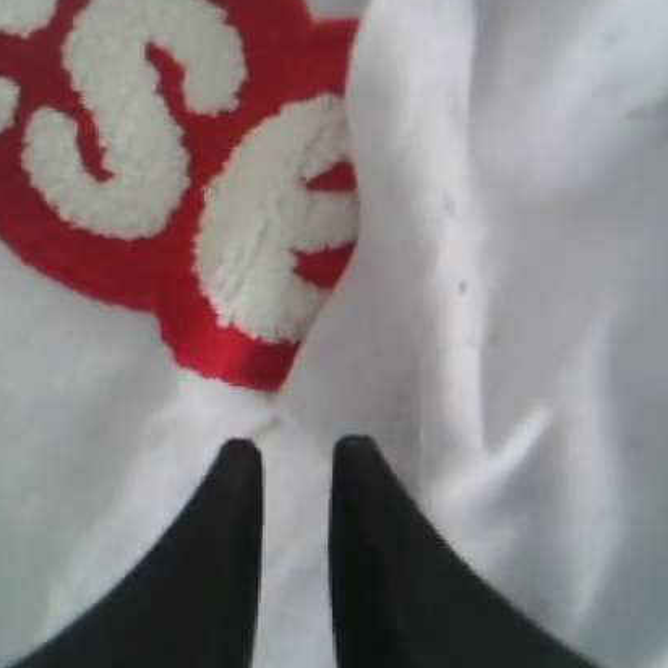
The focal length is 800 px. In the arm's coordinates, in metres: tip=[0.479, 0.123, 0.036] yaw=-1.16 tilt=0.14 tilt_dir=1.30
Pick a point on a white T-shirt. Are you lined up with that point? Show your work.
White T-shirt: at (571, 326)
Spot straight below the gripper: (314, 418)
Offset right in the image ≈ 0.045 m
Offset up in the image ≈ 0.020 m
Image right, in the arm's axes = (cos(yaw), sin(yaw)) = (cos(-1.16), sin(-1.16)) = (0.399, -0.917)
Image up, in the arm's axes = (-sin(yaw), cos(yaw)) = (0.917, 0.399)
Move = offset right * image right + offset up * image up = 0.045 * (0.399, -0.917) + 0.020 * (0.917, 0.399) = (0.036, -0.033) m
Goal = tip + move = (0.479, 0.123) + (0.036, -0.033) = (0.515, 0.090) m
Length of the move = sqrt(0.036^2 + (-0.033)^2) = 0.049 m
Lined up (within 0.02 m)? 0.049 >= 0.02, so no
